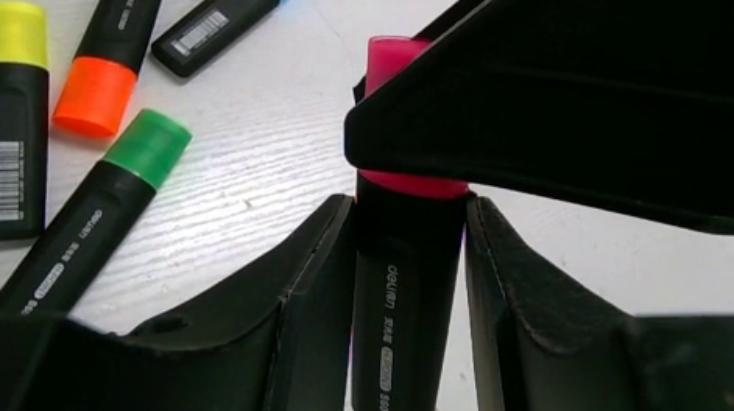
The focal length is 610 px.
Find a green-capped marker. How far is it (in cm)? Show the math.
Pixel: (116, 190)
Edges: (66, 204), (118, 244)
Span in the image = sqrt((118 - 66)^2 + (244 - 204)^2) = 66 px
Actual span ≈ 2.6 cm
Distance = focal length * actual span / span in the image = 610 * 2.6 / 66 = 24.0 cm
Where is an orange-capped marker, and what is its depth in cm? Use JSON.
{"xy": [109, 55], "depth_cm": 27.4}
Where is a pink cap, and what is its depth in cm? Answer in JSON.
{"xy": [390, 53], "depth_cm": 13.1}
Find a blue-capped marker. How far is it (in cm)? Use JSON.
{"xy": [234, 8], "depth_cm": 32.1}
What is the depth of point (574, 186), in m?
0.11
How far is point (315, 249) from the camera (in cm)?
10.5
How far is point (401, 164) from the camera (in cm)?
12.2
